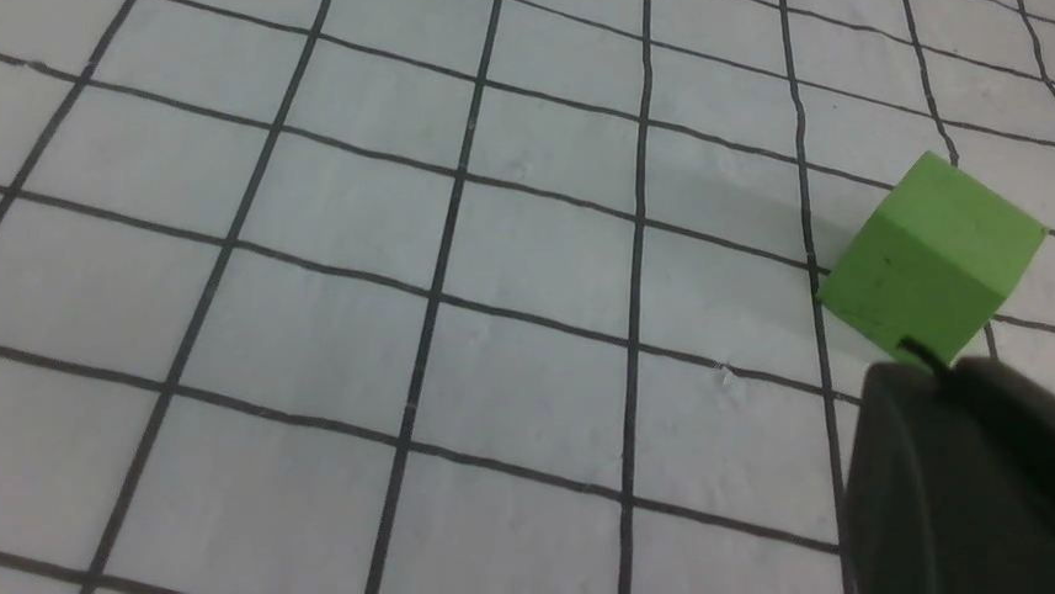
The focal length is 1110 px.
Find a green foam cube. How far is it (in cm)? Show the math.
Pixel: (931, 260)
Endpoints: (875, 344), (987, 189)
Size in pixels = √((987 − 875)² + (344 − 189)²) = 191 px
Real size ≈ 4.9 cm
Depth = focal length × real size / size in pixels = 1110 × 4.9 / 191 = 28.5 cm
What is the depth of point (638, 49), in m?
0.350
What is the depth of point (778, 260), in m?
0.297
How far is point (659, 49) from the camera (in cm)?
35.3
